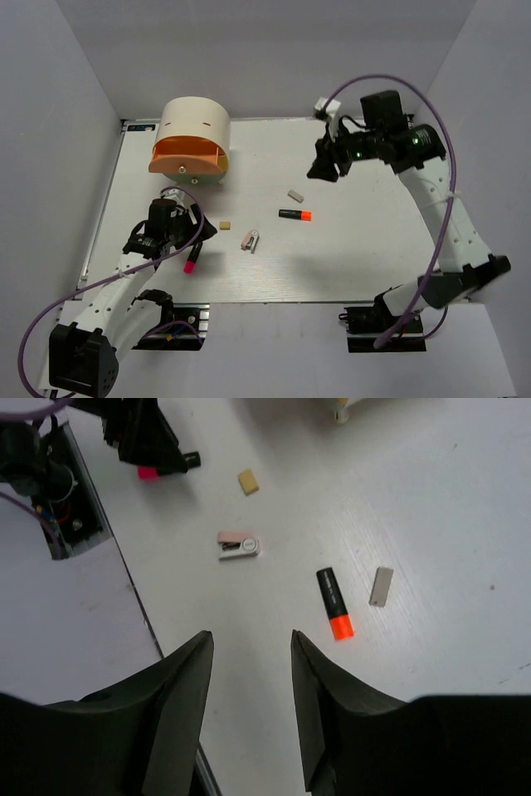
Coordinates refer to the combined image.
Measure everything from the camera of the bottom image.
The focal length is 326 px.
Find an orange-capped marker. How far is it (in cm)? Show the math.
Position in the image: (334, 604)
Endpoints: (323, 569), (345, 638)
Size in pixels = √((345 - 323)² + (638 - 569)²) = 72 px
Real size ≈ 10.6 cm
Depth = focal length × real size / size in pixels = 326 × 10.6 / 72 = 48.0 cm
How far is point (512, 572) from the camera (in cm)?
44.2
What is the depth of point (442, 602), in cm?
45.5
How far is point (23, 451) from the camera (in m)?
0.439
